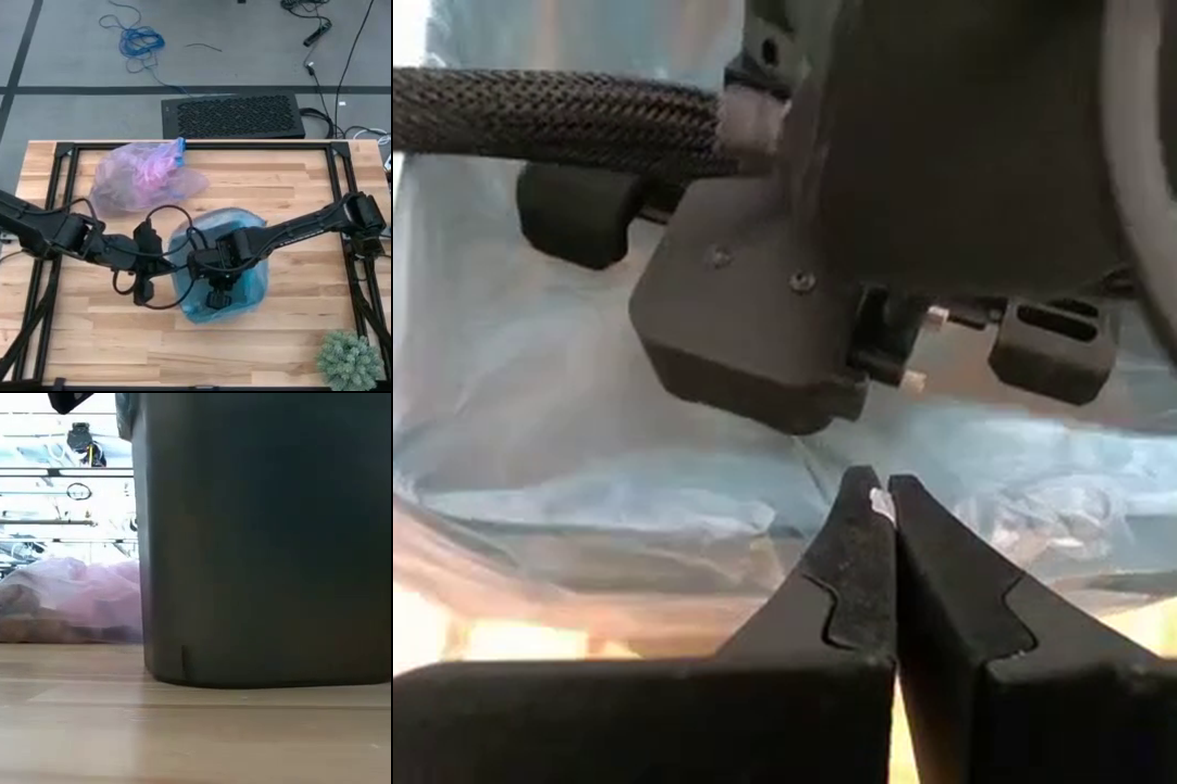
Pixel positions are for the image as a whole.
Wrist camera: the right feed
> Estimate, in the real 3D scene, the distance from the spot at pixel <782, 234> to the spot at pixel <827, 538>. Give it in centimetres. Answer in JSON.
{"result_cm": 8.5}
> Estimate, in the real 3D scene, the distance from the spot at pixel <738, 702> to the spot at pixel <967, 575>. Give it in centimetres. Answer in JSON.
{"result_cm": 4.4}
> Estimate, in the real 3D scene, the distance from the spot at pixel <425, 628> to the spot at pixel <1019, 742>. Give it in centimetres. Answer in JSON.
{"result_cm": 30.5}
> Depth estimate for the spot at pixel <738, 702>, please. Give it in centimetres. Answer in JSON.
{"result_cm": 3.5}
